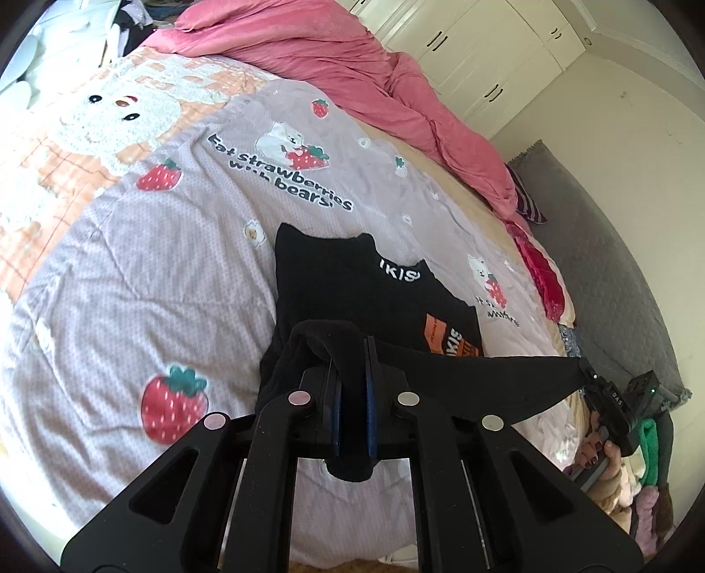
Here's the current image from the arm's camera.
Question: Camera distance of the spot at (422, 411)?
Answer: 2.7 inches, roughly.

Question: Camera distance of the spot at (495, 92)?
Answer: 78.5 inches, roughly.

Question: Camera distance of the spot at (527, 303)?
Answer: 31.7 inches, roughly.

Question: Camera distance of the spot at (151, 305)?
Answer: 7.7 inches, roughly.

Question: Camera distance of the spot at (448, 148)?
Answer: 40.6 inches, roughly.

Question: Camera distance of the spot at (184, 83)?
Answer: 15.3 inches, roughly.

